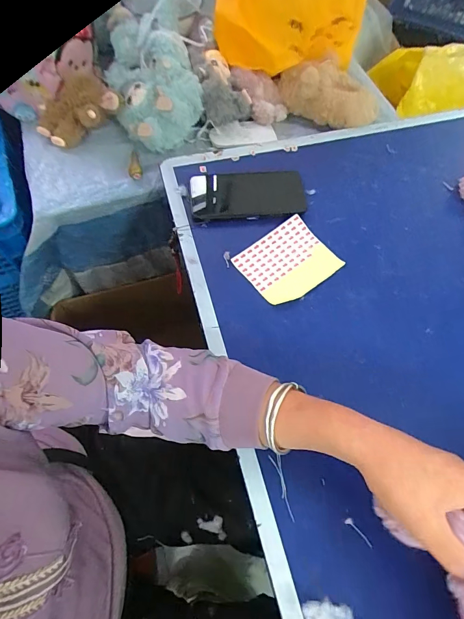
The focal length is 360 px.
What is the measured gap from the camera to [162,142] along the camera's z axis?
0.555 metres

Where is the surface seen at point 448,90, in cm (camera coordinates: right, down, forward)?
(47.1, -47.5, 78.7)

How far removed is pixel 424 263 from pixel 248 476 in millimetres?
367

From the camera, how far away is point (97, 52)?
636mm

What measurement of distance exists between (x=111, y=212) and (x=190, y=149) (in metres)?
0.168

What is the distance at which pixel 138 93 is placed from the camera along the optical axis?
0.546m

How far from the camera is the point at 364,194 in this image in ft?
1.788

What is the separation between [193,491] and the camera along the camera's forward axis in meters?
0.451

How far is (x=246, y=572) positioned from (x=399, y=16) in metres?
1.653

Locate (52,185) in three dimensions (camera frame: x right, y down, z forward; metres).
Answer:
(-0.266, -0.184, 0.539)

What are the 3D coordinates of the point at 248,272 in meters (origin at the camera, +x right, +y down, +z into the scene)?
(0.022, -0.048, 0.478)

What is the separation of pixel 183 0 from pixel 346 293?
0.509 m

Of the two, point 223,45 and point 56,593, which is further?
point 223,45

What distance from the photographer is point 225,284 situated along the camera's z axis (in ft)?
1.548

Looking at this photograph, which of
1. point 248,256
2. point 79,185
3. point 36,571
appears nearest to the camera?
point 36,571

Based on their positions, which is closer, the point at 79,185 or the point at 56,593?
the point at 56,593

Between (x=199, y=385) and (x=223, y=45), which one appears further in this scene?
(x=223, y=45)

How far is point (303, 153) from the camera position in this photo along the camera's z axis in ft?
1.889

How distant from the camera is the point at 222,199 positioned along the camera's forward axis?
0.534 meters

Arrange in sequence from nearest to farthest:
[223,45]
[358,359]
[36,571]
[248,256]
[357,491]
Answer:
1. [36,571]
2. [357,491]
3. [358,359]
4. [248,256]
5. [223,45]

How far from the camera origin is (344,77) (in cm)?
59.2

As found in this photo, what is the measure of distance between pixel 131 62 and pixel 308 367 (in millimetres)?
550

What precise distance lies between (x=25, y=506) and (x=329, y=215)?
47.8 cm
